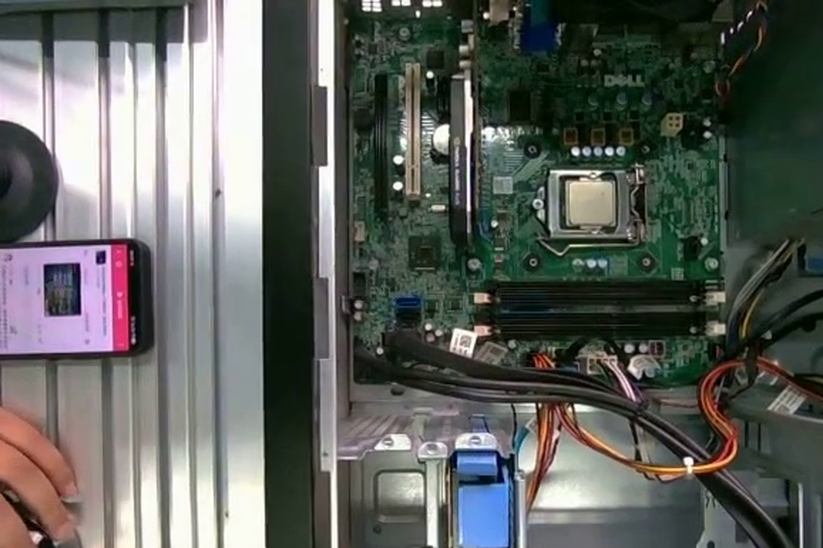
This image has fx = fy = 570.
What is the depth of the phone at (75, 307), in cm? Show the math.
Physical span: about 7.7 cm
Edge pixels: (74, 242), (77, 356)
Apparent span = sqrt((77 - 74)^2 + (356 - 242)^2) = 114 px
Depth = focal length * physical span / apparent span = 570 * 7.7 / 114 = 38.5 cm
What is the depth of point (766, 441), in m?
0.318
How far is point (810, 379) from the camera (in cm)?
37.7
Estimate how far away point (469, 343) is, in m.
0.303
